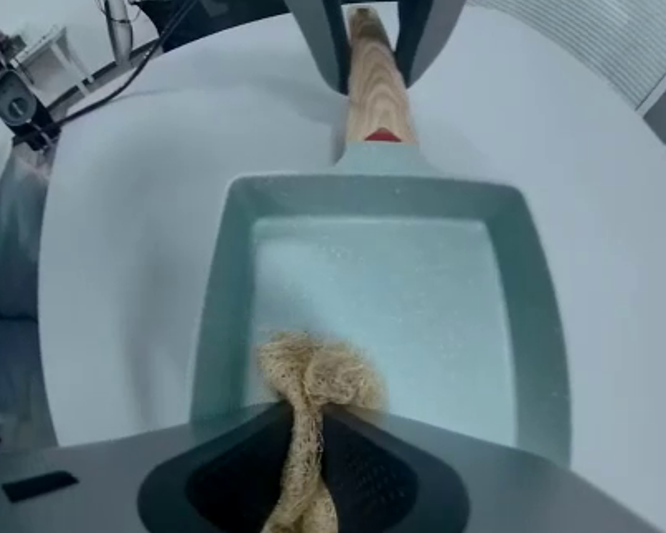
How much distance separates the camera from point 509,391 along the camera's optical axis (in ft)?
0.35

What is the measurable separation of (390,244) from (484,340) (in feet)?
0.23

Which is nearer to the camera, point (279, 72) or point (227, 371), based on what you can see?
point (227, 371)

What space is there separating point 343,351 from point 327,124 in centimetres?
16.3

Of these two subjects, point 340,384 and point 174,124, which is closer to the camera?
point 340,384

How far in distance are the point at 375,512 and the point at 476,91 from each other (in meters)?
0.32

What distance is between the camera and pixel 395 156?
0.12 m

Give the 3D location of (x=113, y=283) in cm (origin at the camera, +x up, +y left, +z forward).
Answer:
(-0.9, 13.9, 12.6)

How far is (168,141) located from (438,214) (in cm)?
21.5

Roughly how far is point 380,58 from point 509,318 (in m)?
0.17

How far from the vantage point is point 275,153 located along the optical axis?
0.17 metres

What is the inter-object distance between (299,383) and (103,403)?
11.6 centimetres

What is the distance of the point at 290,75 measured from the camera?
21.0 centimetres

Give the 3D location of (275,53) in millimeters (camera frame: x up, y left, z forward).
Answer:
(238, 58, 230)

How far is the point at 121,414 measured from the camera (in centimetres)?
9.5

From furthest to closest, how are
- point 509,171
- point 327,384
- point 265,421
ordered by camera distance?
point 509,171 > point 327,384 > point 265,421

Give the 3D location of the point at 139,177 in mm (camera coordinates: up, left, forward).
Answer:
(73, 150, 161)

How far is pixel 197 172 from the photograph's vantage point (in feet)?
0.53

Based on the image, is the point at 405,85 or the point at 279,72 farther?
the point at 279,72

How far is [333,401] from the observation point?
0.10m

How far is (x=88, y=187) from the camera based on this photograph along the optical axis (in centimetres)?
15.9

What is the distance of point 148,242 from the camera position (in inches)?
5.46

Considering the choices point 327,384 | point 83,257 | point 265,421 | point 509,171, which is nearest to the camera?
point 265,421
